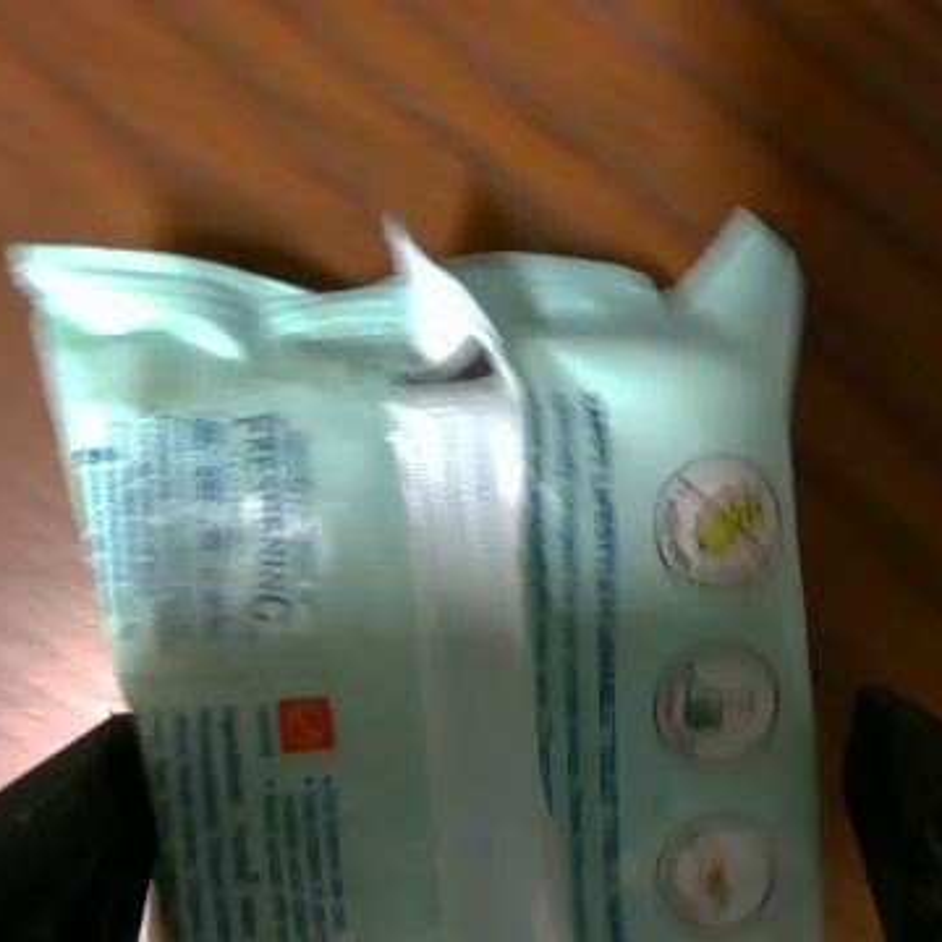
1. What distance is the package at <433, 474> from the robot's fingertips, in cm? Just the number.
3.6
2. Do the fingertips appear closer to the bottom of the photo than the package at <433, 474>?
yes
